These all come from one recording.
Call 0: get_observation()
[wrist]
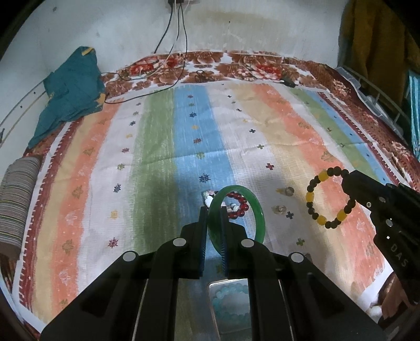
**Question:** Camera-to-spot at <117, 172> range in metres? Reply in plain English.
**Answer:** Looks like 0.318 meters.

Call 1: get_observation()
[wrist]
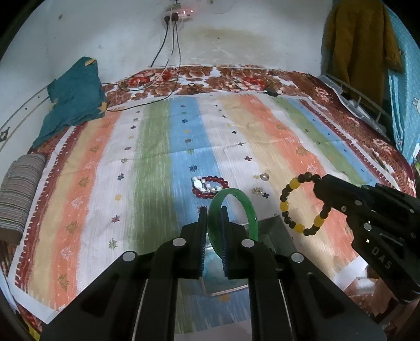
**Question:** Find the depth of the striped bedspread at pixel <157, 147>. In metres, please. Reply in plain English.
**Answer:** 0.437 meters or so.

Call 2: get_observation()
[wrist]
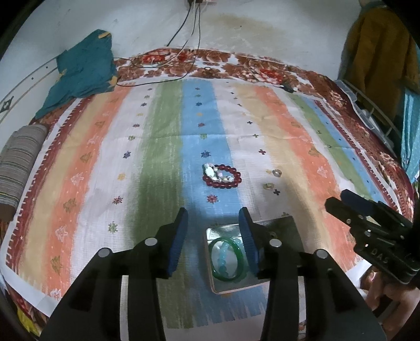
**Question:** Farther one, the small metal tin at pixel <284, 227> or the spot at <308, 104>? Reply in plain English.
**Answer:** The spot at <308, 104> is more distant.

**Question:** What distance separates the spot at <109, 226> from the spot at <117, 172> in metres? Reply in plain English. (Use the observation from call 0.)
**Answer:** My estimate is 0.126 meters.

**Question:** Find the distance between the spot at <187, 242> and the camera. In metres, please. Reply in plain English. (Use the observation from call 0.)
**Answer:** I'd say 0.078 meters.

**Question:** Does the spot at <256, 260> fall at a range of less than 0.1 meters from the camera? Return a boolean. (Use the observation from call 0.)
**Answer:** True

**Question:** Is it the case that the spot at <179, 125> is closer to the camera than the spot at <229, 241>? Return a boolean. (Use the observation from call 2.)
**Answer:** False

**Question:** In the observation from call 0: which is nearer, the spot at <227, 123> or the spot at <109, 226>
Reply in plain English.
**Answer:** The nearer one is the spot at <109, 226>.

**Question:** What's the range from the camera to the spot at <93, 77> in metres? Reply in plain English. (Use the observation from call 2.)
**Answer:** 0.504 meters, roughly.

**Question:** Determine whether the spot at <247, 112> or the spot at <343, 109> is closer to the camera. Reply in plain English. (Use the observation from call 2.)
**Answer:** the spot at <247, 112>

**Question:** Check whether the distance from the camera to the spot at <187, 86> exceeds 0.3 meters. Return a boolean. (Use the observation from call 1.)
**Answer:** True

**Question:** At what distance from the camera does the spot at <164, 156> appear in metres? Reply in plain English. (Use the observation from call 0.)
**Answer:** It's about 0.352 meters away.

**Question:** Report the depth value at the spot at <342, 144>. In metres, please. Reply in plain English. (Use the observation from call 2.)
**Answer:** Roughly 0.508 meters.

